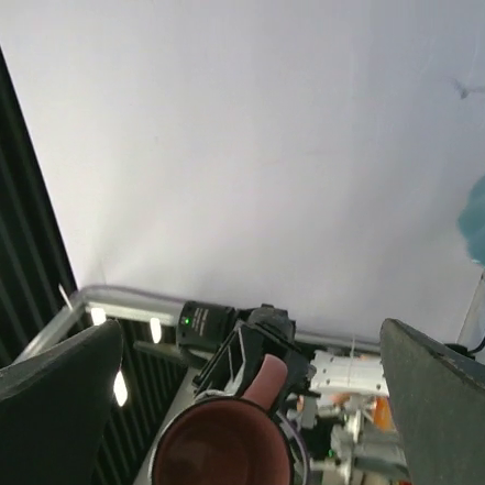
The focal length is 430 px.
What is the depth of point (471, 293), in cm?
85.2
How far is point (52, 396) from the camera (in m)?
0.096
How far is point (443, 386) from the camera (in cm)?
9.9
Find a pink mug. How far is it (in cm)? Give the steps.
Location: (221, 472)
Edges: (158, 441), (286, 441)
Span in the image = 286 − 158 = 128 px
True span ≈ 7.9 cm
Distance = focal length × true span / span in the image = 430 × 7.9 / 128 = 26.5 cm
